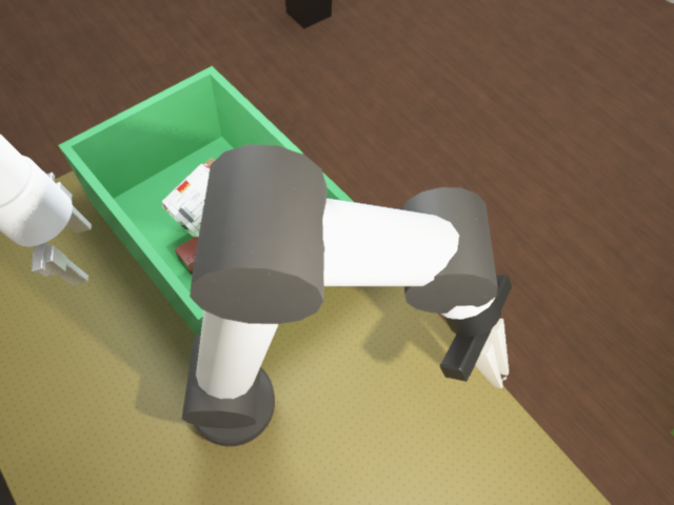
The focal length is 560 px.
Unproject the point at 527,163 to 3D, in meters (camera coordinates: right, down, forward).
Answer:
(0.713, -0.334, 2.105)

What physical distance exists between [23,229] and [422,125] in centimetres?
181.3

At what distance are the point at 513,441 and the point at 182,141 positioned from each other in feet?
2.620

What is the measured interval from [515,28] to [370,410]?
215.5 centimetres

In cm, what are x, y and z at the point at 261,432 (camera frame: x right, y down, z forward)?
(-11.6, 27.8, 86.4)

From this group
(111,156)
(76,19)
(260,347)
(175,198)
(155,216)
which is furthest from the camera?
(76,19)

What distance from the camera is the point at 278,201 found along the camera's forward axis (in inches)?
16.12

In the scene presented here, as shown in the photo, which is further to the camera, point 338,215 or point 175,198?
point 175,198

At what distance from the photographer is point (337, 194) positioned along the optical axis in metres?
0.894

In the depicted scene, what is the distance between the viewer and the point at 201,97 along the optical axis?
104.0cm

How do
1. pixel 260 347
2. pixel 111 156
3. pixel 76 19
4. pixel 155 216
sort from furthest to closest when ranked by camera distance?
1. pixel 76 19
2. pixel 155 216
3. pixel 111 156
4. pixel 260 347

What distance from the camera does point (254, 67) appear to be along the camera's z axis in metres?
2.287

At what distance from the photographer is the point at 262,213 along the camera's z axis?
0.402 meters

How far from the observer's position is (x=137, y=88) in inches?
86.51

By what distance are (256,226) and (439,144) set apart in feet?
6.016

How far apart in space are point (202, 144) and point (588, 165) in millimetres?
1568

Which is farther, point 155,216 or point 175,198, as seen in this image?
point 155,216

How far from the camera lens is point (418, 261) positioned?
53.9 centimetres

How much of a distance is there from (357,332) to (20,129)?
5.698 feet

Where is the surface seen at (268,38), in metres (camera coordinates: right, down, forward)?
(-0.293, -0.909, 2.379)

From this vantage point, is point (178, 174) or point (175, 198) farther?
point (178, 174)

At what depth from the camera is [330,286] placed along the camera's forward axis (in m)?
1.000

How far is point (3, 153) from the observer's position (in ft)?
1.626
